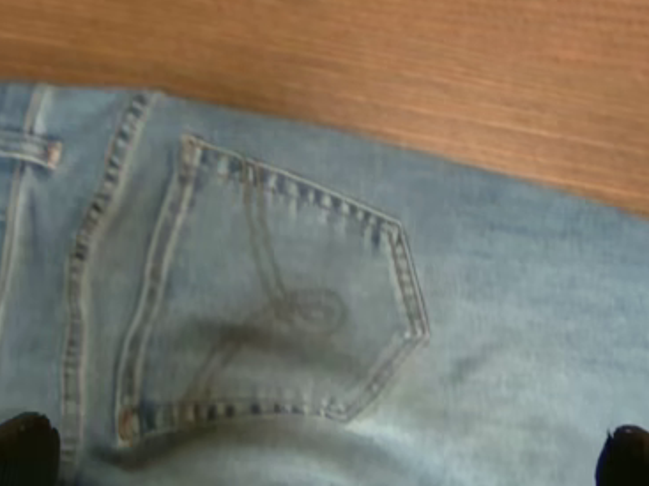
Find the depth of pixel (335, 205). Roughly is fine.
290 millimetres from the camera.

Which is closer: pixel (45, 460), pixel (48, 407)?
Pixel (45, 460) is closest.

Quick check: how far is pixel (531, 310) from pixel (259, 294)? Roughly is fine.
The distance is about 144 millimetres.

